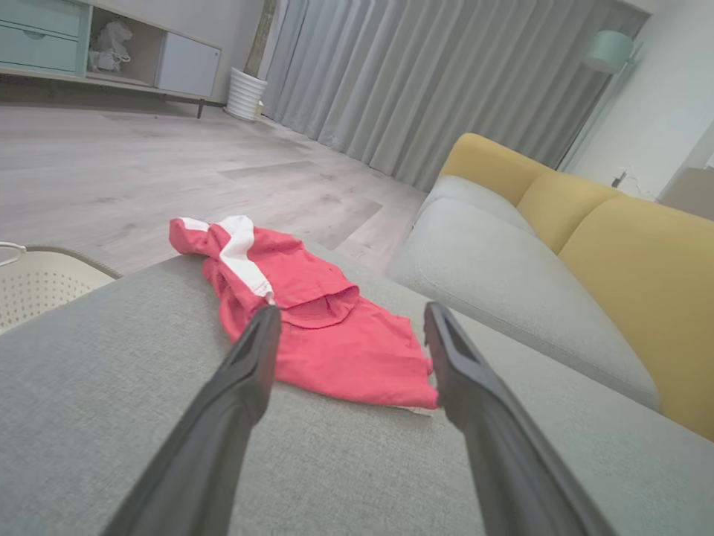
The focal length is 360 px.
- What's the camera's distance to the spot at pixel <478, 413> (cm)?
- ~7.1 centimeters.
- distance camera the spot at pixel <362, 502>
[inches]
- ~8.5 inches.
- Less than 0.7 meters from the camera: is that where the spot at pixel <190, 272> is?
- Yes.
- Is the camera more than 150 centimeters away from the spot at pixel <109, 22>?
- Yes.
